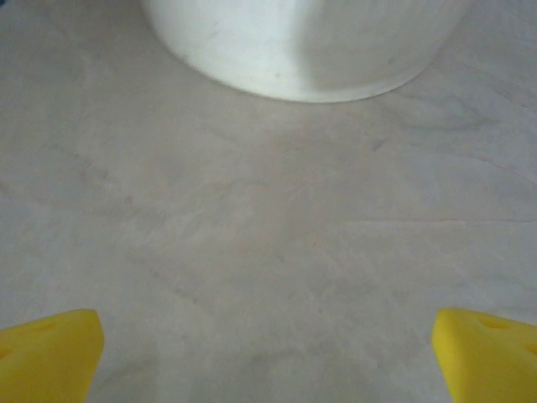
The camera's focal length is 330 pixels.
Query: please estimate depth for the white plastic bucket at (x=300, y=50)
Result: 16.2 cm.
